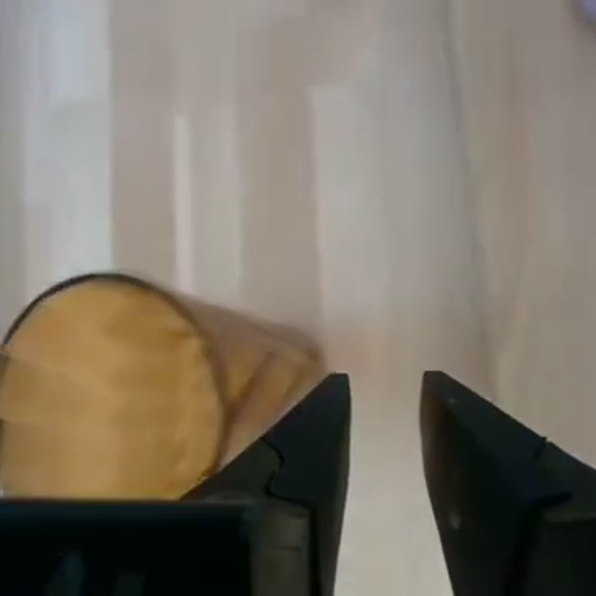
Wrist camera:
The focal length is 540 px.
For the tumbler @ [110, 394], what's the left/right correction for the gripper?
A) left: 90mm
B) right: 90mm

A)

how far is the tumbler @ [110, 394] in front of gripper along the direction its pointing
A) 67mm
B) 113mm
C) 39mm
D) 193mm

A)

